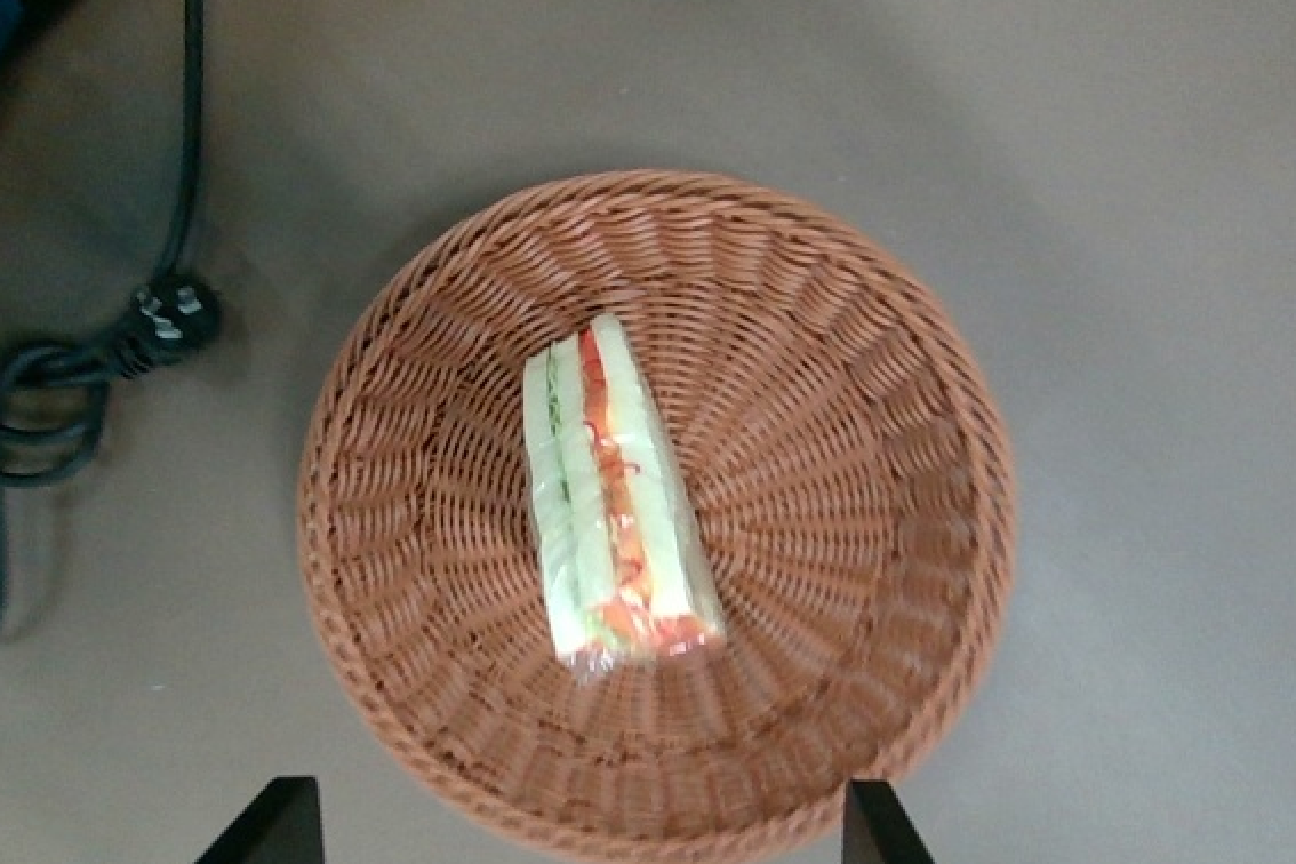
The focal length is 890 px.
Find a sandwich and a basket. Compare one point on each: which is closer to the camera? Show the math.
Sandwich: at (611, 497), depth ≈ 31.1 cm
Basket: at (878, 382), depth ≈ 37.8 cm
Depths: 31.1 < 37.8
Closer: sandwich
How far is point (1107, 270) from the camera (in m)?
0.39
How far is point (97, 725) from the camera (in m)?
0.45
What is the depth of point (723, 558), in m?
0.40
